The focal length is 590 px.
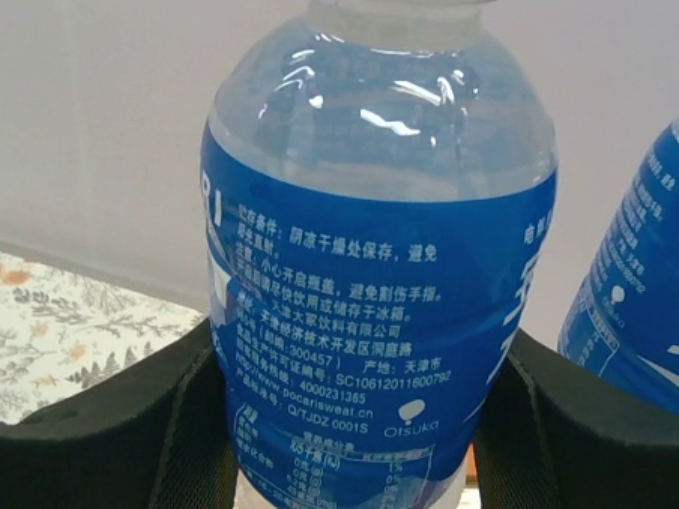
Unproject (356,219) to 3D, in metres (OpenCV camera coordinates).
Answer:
(0.002, -0.004, 0.072)

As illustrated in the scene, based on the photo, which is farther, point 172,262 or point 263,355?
point 172,262

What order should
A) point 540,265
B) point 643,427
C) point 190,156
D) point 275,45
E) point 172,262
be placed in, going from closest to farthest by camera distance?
point 643,427 < point 275,45 < point 540,265 < point 190,156 < point 172,262

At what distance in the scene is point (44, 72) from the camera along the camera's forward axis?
0.645 m

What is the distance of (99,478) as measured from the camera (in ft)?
0.206

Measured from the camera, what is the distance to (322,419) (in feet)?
0.295

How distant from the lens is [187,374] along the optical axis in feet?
0.311

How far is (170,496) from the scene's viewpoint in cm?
8.4

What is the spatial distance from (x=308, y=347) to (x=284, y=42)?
44 mm

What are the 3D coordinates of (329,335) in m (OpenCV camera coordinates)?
(-0.001, 0.011, 0.081)

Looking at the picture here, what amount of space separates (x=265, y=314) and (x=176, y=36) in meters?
0.556

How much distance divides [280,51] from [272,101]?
0.033 ft

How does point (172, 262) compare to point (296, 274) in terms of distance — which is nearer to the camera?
point (296, 274)

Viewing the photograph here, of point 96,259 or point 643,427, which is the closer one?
point 643,427

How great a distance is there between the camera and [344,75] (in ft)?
0.257

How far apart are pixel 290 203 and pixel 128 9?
58.7cm

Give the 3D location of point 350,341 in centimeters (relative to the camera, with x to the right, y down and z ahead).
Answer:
(0.2, 1.2, 8.1)

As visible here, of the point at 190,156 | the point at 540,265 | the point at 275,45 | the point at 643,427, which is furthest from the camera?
the point at 190,156

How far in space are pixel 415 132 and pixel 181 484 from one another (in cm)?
6.1

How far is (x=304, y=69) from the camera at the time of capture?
8.1cm

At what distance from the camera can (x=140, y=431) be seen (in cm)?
7.4

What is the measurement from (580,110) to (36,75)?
56.7 centimetres

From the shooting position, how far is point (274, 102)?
0.080 meters
